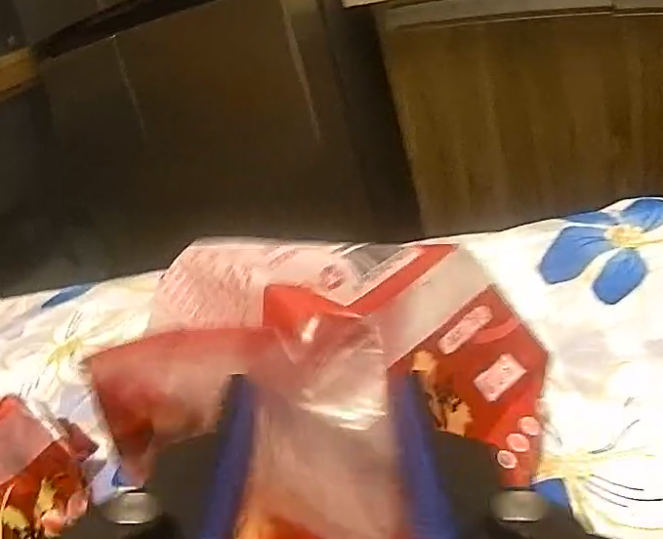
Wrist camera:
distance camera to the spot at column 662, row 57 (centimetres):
56.4
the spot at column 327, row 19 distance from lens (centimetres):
72.7
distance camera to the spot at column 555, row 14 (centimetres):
61.5
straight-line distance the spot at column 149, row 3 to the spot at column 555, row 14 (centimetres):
56.0
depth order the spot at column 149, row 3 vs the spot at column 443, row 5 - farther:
spot at column 149, row 3
